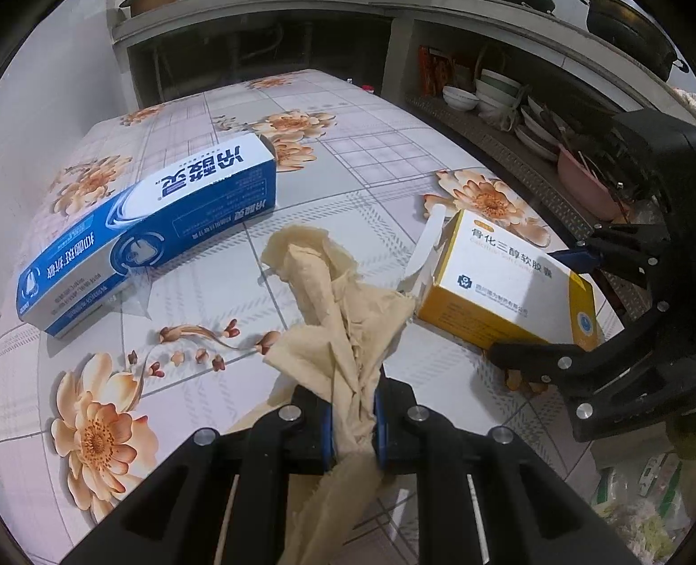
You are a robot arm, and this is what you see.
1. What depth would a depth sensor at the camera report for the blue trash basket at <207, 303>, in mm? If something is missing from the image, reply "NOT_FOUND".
NOT_FOUND
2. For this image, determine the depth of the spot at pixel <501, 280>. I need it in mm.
Somewhere near 130 mm.
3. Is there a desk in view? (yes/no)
yes
